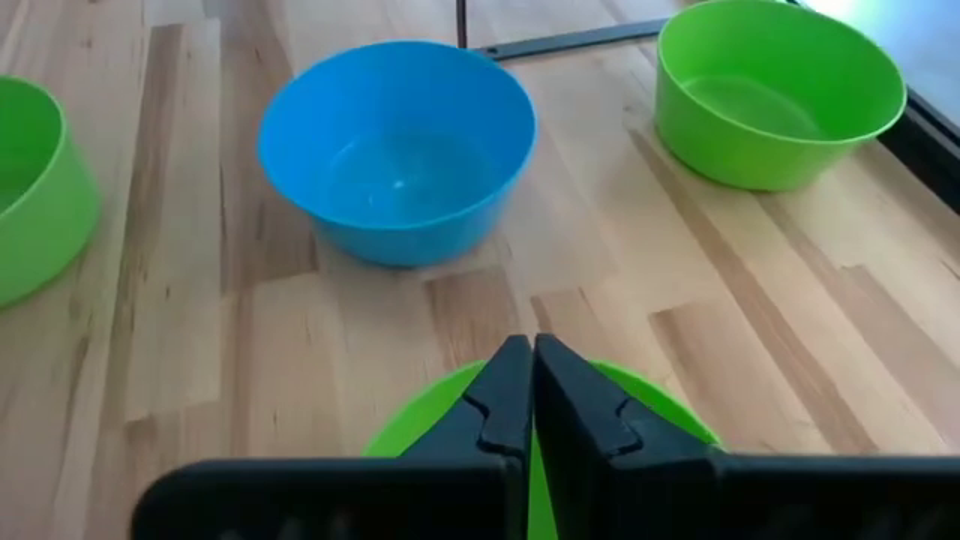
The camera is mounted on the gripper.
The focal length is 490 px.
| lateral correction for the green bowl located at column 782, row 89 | Right by 16.7 cm. |
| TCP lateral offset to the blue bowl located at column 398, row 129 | Left by 6.1 cm. |
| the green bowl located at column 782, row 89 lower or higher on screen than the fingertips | Higher. |
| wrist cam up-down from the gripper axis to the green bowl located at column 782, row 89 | Up by 5.7 cm. |
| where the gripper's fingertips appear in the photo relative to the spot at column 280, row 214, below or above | Below. |
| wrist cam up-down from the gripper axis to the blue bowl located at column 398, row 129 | Up by 3.5 cm. |
